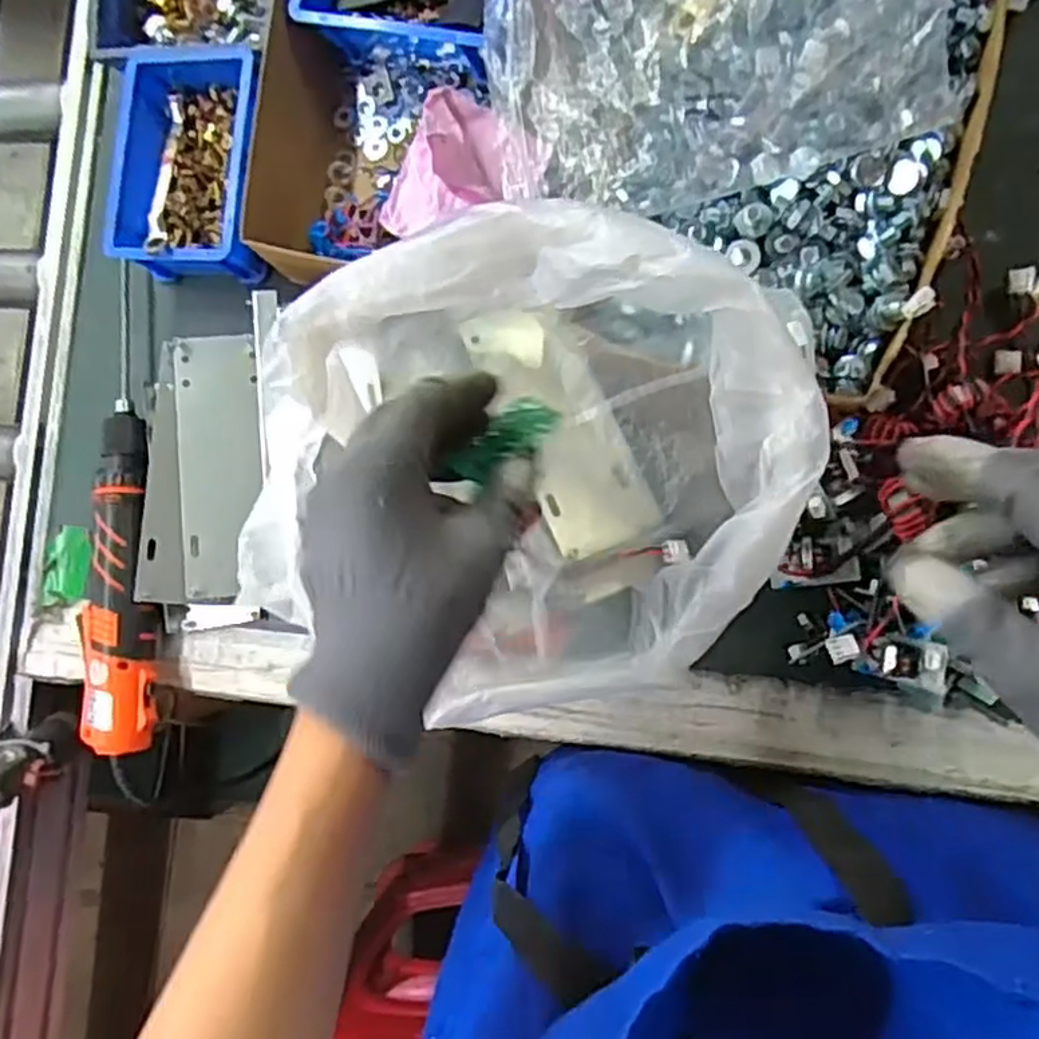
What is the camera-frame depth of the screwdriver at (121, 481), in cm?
59.2
